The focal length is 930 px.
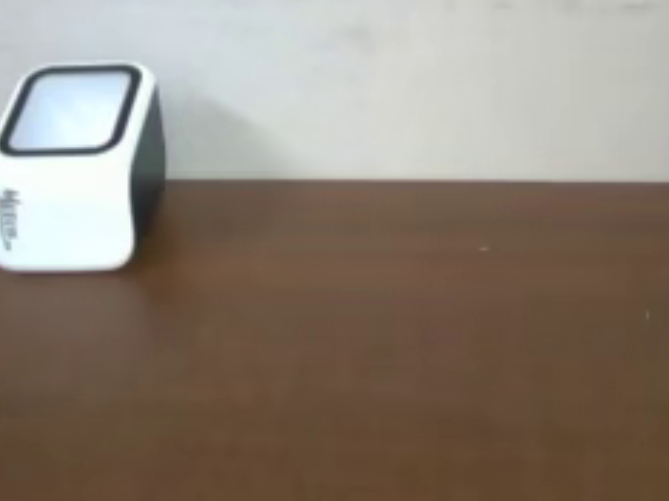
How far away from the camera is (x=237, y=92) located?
626 mm

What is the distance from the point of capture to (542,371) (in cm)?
42.4

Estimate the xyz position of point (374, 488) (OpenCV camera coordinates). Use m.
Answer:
(0.016, 0.093, 0.359)

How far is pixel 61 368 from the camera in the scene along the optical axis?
453 mm

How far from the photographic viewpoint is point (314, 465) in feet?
1.23

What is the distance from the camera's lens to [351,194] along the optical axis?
2.021 ft

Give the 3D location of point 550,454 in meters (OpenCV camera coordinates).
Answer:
(0.088, 0.083, 0.372)

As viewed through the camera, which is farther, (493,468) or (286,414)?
(286,414)

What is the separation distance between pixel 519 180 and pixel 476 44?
0.315 feet

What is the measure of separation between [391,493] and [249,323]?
5.88 inches

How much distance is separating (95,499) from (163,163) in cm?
31.2

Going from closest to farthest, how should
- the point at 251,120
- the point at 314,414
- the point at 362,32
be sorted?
the point at 314,414
the point at 362,32
the point at 251,120

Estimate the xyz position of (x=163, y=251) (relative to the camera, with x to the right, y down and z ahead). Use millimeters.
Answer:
(-102, 1, 558)

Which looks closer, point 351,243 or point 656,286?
point 656,286

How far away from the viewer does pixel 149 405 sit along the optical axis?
41.8 cm

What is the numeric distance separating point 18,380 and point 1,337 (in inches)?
1.79

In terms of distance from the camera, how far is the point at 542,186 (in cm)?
61.2

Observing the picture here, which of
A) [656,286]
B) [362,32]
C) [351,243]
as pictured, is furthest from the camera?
[362,32]

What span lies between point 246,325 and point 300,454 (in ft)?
0.36

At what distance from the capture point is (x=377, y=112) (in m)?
0.62

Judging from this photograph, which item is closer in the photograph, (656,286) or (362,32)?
(656,286)

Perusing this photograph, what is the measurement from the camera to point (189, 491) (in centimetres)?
36.6

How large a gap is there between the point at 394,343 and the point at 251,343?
0.07 metres
